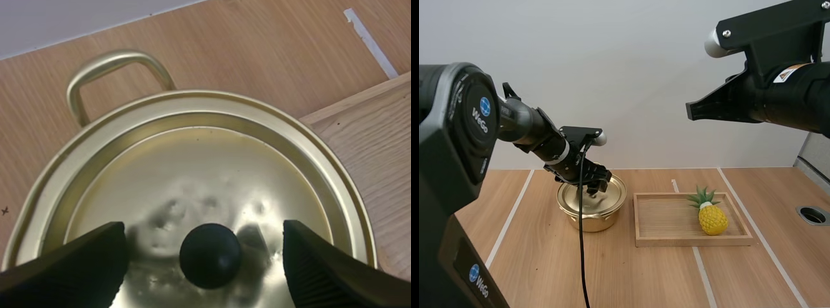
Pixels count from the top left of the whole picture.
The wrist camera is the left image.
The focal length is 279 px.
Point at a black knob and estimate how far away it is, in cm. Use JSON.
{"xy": [209, 255], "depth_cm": 10.5}
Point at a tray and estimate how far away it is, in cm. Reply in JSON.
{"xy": [400, 170], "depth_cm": 23.0}
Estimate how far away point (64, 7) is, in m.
0.24
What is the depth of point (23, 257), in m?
0.12
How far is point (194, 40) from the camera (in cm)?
24.7
